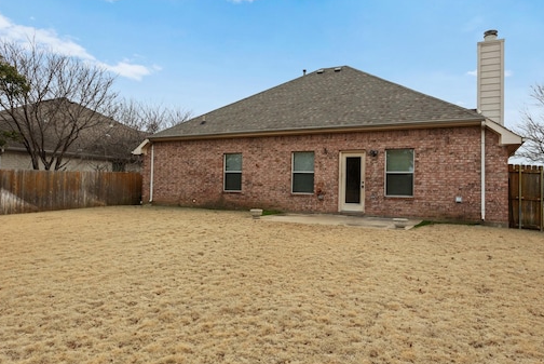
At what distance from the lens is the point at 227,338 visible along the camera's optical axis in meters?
3.01

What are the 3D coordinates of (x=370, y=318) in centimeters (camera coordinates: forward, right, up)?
(347, 95, -131)

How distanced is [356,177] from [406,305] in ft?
28.7

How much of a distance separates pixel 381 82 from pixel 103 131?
1612 cm

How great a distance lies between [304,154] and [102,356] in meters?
10.2

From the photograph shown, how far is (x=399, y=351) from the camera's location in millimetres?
2799

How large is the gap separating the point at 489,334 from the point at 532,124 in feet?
77.4

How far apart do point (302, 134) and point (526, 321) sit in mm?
9402

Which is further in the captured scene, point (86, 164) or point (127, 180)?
point (86, 164)

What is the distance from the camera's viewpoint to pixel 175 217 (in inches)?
445

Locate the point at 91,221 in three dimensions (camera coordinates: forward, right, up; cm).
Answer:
(1020, -503, -112)

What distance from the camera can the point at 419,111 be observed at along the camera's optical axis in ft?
36.1

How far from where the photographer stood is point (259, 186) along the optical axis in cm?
1309

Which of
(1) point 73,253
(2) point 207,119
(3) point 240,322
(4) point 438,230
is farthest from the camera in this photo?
(2) point 207,119

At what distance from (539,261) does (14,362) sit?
22.9 ft

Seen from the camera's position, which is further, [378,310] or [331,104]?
[331,104]

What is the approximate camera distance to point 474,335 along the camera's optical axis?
3.11 meters

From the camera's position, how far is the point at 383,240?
744 centimetres

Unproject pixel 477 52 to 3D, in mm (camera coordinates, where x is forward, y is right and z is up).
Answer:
(11226, 6380, 4012)

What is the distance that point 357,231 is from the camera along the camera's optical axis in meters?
8.52

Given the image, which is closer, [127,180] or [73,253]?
[73,253]

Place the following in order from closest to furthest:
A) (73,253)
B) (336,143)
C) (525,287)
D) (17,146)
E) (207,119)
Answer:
1. (525,287)
2. (73,253)
3. (336,143)
4. (207,119)
5. (17,146)

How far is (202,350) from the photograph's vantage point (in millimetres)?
2798
